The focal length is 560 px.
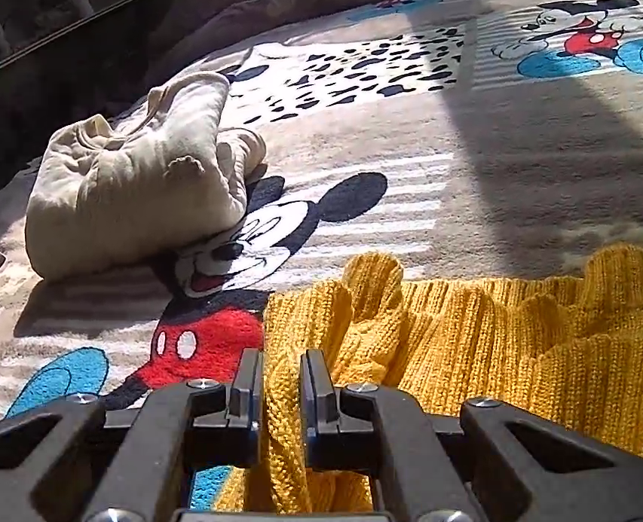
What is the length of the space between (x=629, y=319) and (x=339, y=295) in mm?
132

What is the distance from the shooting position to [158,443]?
76 mm

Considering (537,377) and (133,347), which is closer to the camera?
(537,377)

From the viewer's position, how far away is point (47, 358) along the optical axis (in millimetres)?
363

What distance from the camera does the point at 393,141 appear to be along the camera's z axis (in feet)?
1.568

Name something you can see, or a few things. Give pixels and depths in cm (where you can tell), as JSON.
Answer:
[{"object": "cartoon-print blanket", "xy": [628, 142], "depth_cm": 35.9}, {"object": "folded cream garment", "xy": [138, 187], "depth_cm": 41.7}, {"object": "yellow knit sweater", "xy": [515, 346]}]

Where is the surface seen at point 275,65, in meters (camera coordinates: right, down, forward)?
(-0.076, -0.330, 0.912)

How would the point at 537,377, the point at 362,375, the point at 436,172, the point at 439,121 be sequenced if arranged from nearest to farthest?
the point at 537,377 < the point at 362,375 < the point at 436,172 < the point at 439,121

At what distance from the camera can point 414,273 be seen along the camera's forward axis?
0.323 meters

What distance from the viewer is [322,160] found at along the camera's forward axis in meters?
0.494

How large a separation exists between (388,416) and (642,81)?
479mm

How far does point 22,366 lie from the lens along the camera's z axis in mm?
363

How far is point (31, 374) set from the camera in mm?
353

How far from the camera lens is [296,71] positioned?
2.733 feet

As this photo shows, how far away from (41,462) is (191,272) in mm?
348

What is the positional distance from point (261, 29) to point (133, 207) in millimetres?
979

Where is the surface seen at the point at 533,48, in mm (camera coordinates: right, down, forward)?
(250, -242, 588)

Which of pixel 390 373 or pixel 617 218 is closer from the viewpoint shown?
pixel 390 373
